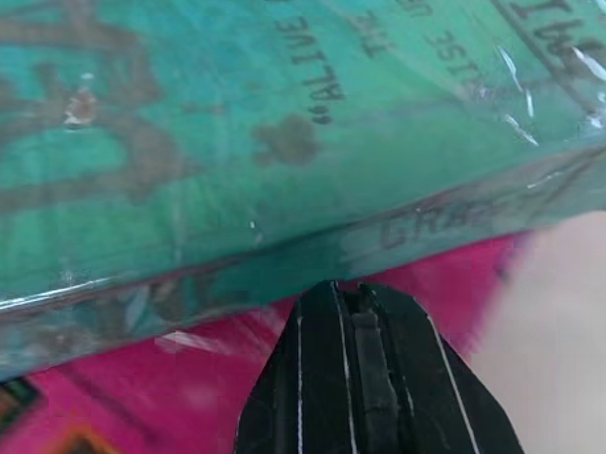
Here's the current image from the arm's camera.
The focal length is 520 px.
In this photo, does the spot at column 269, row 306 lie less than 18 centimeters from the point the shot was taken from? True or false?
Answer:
True
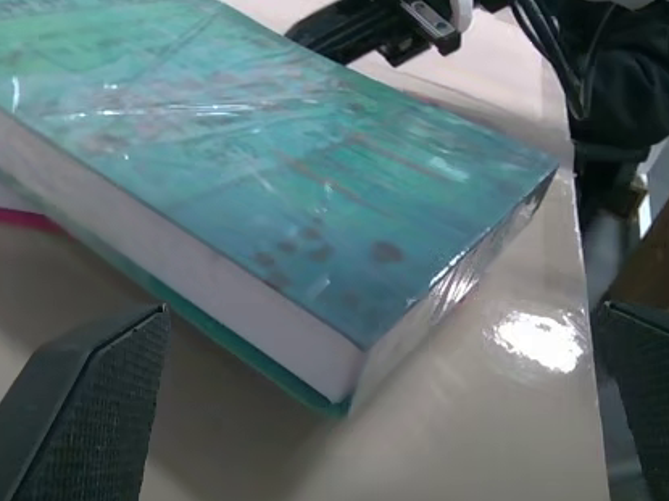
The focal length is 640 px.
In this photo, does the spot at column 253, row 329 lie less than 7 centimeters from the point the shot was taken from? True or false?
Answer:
False
